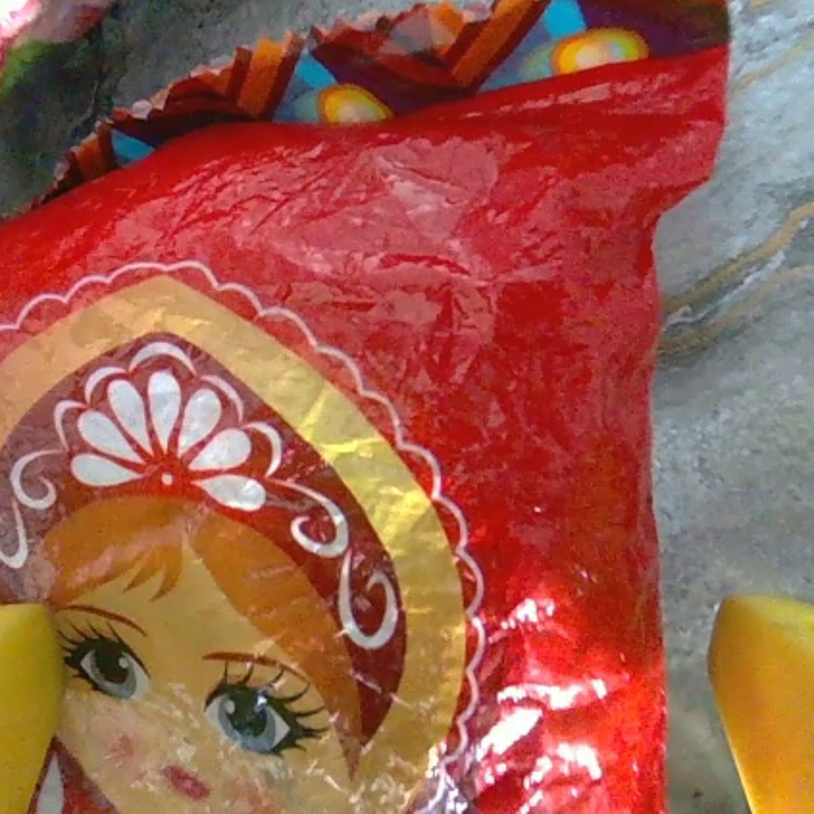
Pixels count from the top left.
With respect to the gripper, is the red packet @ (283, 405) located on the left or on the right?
Easy: left.

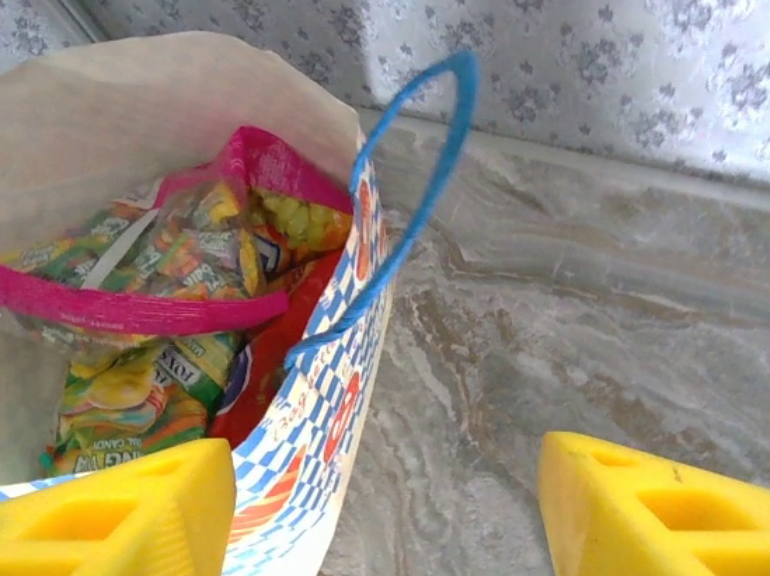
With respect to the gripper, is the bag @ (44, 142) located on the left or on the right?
Easy: left.

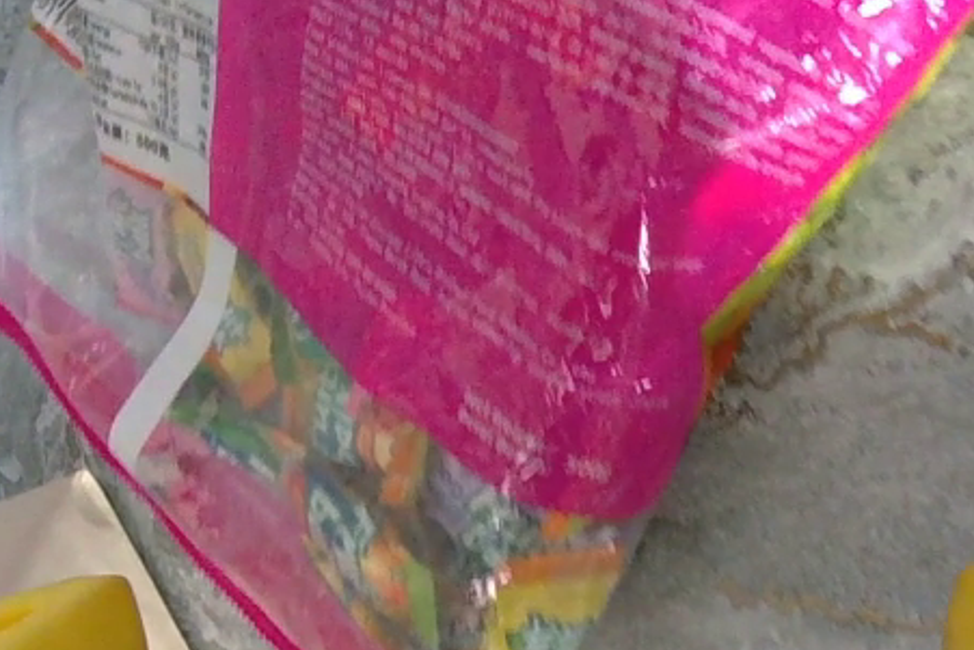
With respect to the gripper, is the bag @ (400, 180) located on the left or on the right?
Easy: left.

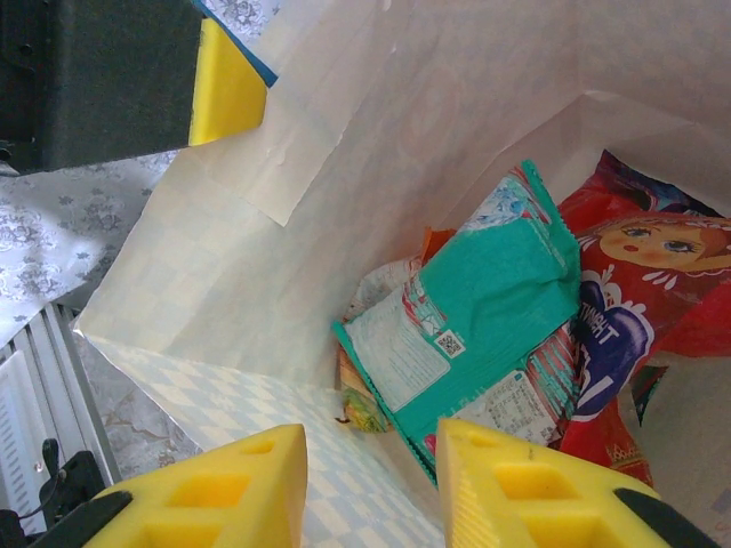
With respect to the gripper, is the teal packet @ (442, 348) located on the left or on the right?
Easy: right.

